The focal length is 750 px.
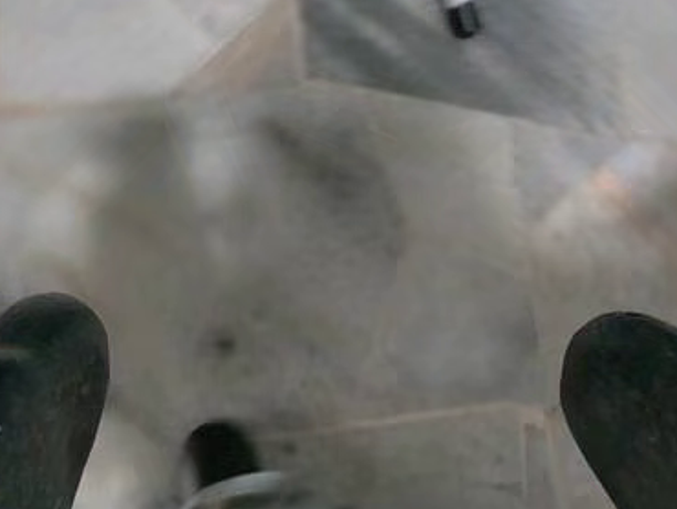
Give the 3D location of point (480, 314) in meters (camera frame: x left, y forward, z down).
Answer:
(-0.128, 0.685, 0.056)

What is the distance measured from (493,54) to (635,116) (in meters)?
0.153

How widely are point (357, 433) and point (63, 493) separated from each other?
587mm

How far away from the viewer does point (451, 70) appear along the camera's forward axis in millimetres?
719

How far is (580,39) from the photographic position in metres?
0.752

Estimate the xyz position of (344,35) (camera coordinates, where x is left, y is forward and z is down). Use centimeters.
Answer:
(-0.5, 71.1, -20.6)

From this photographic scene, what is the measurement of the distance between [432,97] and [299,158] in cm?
14.1

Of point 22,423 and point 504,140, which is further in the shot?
point 504,140

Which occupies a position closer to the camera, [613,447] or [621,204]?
[613,447]

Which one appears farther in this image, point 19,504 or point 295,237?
point 295,237

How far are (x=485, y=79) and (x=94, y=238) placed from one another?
1.296 feet

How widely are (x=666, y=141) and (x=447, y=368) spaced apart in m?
0.315

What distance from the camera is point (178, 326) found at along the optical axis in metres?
0.642

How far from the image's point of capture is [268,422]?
25.27 inches

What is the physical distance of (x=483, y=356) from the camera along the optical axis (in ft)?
2.223

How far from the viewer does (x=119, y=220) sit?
654 mm

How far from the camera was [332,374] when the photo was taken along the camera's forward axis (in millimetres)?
658

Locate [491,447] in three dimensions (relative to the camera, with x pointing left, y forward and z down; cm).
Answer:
(-13.5, 66.5, 17.3)

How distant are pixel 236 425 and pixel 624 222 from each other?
0.409 m

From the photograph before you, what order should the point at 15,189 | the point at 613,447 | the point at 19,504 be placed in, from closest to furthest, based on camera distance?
the point at 19,504 < the point at 613,447 < the point at 15,189

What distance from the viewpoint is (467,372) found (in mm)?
673

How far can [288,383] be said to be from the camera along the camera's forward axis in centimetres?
65.2

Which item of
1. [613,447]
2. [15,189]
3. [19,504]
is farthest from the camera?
[15,189]
